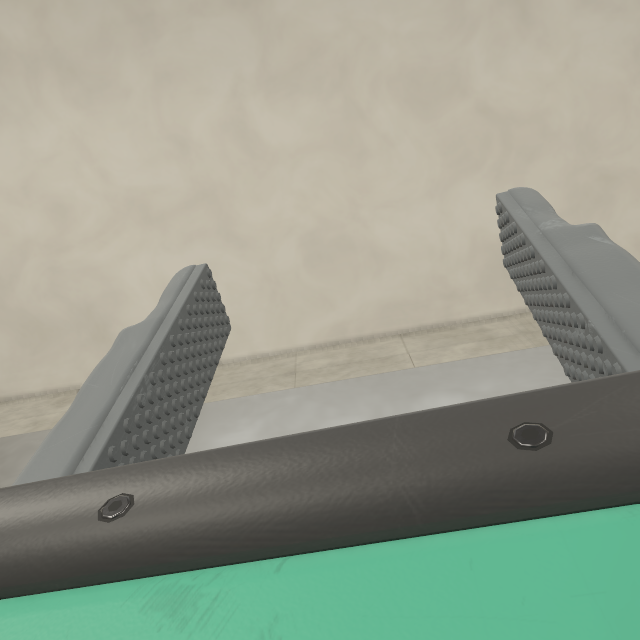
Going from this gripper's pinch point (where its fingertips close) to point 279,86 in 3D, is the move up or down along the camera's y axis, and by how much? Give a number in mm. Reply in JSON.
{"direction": "up", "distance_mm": 1156}

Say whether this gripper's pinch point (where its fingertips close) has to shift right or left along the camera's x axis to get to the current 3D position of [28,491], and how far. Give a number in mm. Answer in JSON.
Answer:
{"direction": "left", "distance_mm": 51}

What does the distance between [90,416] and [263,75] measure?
3.150 meters

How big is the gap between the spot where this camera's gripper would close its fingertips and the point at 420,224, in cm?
315.0

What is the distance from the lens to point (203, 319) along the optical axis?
0.567 feet

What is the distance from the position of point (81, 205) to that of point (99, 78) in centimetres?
64.7

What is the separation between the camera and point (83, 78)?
117.89 inches

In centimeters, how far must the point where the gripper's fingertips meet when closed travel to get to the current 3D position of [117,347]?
7.5

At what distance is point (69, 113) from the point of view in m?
3.044

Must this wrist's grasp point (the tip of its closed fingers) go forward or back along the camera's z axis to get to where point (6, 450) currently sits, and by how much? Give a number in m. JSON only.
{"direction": "forward", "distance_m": 0.708}

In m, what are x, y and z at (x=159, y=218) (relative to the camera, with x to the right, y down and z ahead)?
(-0.858, -0.542, 3.215)

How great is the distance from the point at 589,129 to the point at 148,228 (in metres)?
2.370

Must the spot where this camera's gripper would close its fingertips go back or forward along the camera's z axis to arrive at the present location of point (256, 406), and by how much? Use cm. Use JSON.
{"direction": "forward", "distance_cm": 70.0}

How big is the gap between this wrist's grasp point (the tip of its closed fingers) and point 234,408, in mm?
735

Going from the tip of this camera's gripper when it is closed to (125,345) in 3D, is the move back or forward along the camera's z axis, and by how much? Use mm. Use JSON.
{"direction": "back", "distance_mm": 39}

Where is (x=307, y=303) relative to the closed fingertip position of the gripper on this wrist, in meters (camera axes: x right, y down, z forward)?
(-0.081, -0.076, 3.191)

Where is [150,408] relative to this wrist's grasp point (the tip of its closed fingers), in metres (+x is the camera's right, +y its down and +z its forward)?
(-0.047, 0.036, -0.055)

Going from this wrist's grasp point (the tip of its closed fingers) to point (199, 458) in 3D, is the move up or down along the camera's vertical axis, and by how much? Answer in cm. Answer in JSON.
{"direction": "down", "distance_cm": 3.5}

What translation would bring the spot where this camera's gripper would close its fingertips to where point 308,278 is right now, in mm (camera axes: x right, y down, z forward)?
(-74, -213, 3147)

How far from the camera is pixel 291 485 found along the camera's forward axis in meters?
0.070
